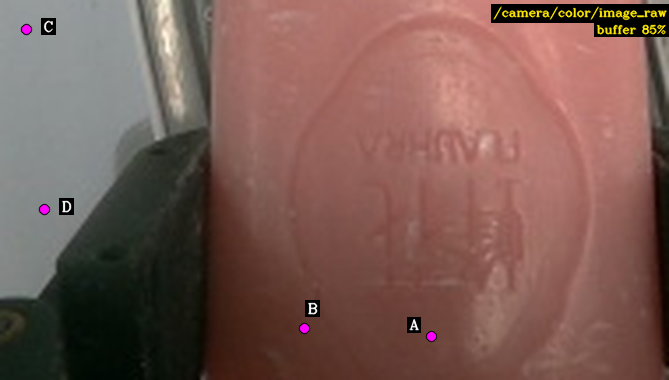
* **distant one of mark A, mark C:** mark C
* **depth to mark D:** 173 mm
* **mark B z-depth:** 77 mm
